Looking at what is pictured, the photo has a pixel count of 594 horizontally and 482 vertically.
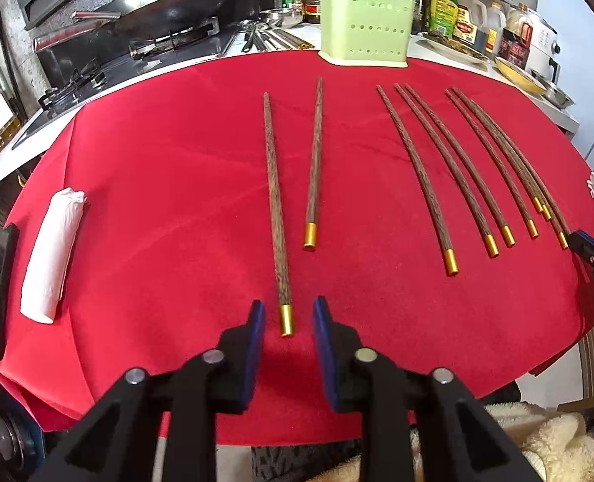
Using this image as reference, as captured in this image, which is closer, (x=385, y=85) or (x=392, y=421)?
(x=392, y=421)

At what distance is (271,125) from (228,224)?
0.369 feet

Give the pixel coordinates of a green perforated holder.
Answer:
(365,23)

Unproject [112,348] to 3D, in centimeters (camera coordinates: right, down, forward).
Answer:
(-11.3, 6.6, 11.8)

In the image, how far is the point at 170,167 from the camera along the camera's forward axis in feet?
0.657

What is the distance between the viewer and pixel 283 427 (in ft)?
0.331

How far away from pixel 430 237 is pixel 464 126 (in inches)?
7.62

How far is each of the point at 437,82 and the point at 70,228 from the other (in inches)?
19.76

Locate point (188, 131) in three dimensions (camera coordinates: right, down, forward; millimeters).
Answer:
(-110, -113, 230)

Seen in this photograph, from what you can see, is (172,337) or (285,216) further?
(285,216)

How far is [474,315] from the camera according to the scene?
0.126 meters

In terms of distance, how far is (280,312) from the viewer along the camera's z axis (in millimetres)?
130

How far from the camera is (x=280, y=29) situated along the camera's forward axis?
51.8 cm

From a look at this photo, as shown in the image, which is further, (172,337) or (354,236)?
(354,236)

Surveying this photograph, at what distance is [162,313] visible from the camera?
132 mm

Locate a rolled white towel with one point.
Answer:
[51, 257]

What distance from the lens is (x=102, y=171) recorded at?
0.209m

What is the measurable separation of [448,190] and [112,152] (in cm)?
34.0

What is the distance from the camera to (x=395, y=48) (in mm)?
305
